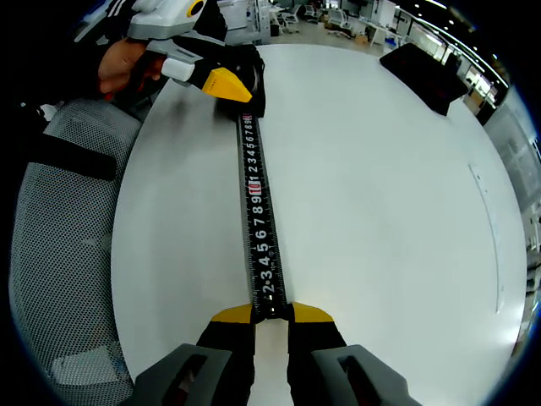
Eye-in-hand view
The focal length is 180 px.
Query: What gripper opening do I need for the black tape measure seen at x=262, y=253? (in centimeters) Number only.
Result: 2.2
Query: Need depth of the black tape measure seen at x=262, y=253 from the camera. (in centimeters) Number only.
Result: 12.1
